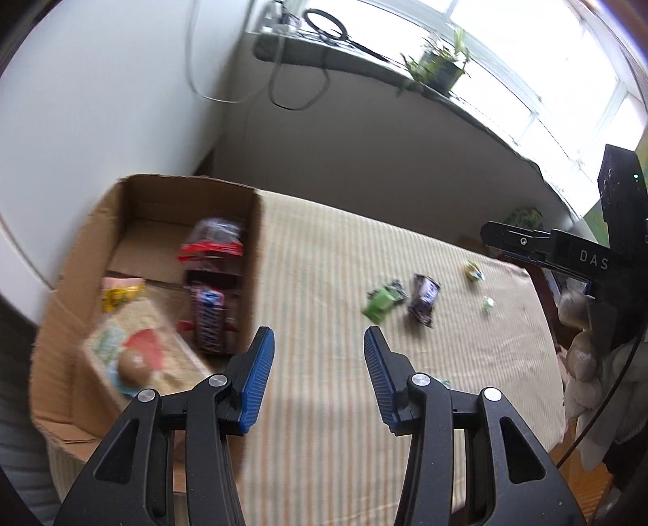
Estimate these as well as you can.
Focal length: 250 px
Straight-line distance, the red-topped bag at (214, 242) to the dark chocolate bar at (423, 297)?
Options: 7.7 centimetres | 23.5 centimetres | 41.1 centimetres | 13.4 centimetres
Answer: 23.5 centimetres
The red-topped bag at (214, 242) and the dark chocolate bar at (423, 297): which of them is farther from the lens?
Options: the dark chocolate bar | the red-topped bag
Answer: the dark chocolate bar
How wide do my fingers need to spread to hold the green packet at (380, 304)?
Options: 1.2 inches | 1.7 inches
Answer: 1.2 inches
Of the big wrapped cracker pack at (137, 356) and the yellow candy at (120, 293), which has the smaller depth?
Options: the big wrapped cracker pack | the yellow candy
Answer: the big wrapped cracker pack
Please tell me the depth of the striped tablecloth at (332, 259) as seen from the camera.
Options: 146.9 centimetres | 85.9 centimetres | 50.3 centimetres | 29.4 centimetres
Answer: 29.4 centimetres
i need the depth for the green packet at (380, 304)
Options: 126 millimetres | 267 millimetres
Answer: 267 millimetres
